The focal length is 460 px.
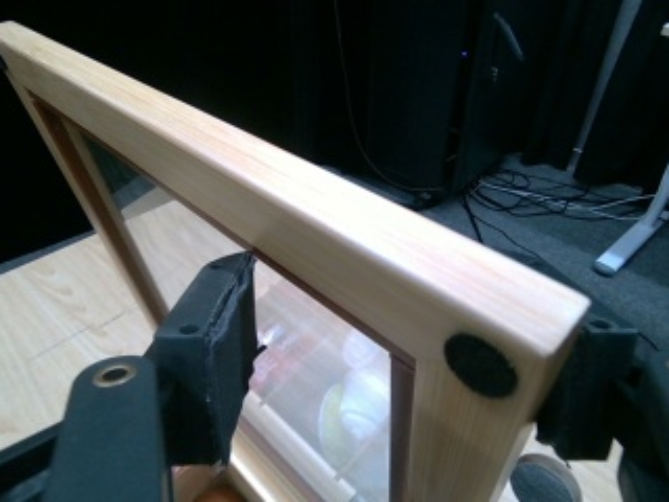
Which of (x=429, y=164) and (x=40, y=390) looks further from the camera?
(x=429, y=164)

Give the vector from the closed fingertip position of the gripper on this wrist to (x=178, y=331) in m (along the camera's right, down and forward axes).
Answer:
(-0.033, 0.006, -0.041)

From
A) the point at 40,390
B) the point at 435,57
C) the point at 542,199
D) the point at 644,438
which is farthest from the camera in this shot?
the point at 542,199

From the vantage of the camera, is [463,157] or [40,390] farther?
[463,157]

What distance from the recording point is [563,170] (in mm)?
1997

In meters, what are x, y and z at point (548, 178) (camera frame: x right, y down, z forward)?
(0.920, -0.310, 1.950)

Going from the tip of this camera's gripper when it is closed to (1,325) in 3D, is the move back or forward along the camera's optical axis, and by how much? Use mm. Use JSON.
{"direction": "forward", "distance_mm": 340}

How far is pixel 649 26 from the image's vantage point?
1.492 meters

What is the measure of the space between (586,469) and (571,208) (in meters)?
1.645

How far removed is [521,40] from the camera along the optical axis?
1531 mm

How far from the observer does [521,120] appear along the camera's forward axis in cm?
191.9

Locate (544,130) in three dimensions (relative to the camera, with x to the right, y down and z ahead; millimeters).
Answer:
(907, -519, 1959)

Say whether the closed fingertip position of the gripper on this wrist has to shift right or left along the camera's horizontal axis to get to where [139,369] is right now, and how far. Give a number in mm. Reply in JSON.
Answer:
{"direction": "left", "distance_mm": 37}

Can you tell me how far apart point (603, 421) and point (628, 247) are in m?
1.738

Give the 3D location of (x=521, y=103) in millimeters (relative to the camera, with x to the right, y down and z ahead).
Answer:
(753, -593, 1826)

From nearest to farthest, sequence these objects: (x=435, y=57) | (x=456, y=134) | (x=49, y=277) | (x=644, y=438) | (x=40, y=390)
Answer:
(x=644, y=438)
(x=40, y=390)
(x=49, y=277)
(x=435, y=57)
(x=456, y=134)

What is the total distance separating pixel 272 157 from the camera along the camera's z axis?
9.1 cm

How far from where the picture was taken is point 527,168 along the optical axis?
2012mm

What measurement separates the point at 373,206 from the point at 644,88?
196.9 centimetres

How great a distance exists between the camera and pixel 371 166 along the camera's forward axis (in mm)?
1725

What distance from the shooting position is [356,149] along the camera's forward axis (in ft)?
5.528

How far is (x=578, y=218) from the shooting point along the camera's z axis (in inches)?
67.99

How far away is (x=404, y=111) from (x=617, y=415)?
1.566 metres

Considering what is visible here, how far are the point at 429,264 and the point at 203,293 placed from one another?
40 mm

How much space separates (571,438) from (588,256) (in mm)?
1697

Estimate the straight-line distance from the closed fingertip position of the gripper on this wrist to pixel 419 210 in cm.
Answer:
168.4
